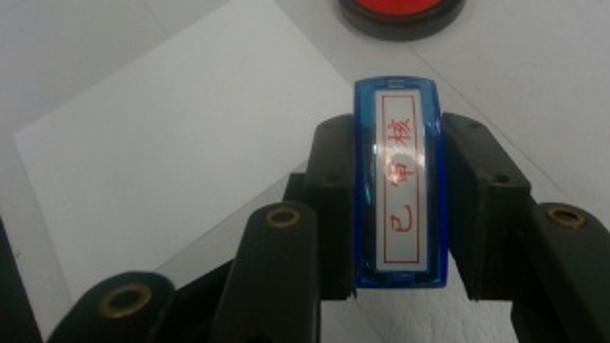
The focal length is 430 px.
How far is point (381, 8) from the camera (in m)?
0.205
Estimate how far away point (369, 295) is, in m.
0.163
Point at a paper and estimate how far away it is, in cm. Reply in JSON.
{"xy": [172, 141], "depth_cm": 20.1}
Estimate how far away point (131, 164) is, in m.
0.198
